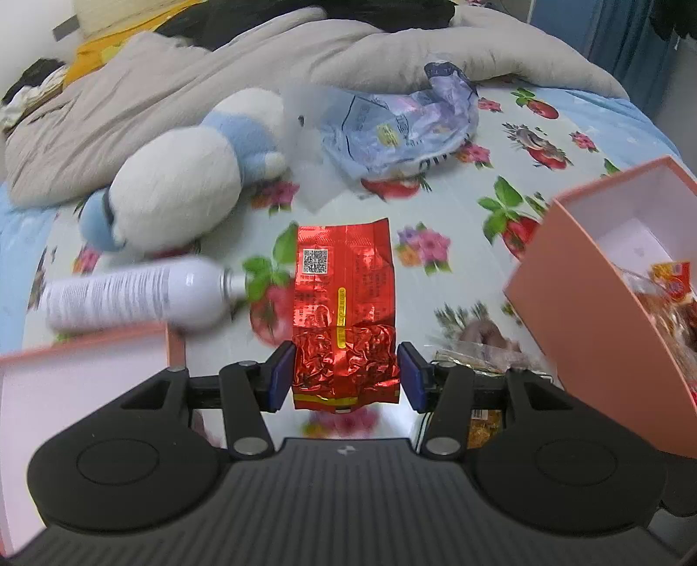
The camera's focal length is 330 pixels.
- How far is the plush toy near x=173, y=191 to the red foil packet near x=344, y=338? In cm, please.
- Roughly 19.1 centimetres in a straight line.
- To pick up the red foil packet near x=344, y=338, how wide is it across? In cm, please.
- Somewhere near 5.0 centimetres.
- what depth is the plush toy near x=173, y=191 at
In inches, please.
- Roughly 9.2 inches from the viewpoint.
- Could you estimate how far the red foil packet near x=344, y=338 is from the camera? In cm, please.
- It's about 15.0 centimetres away.
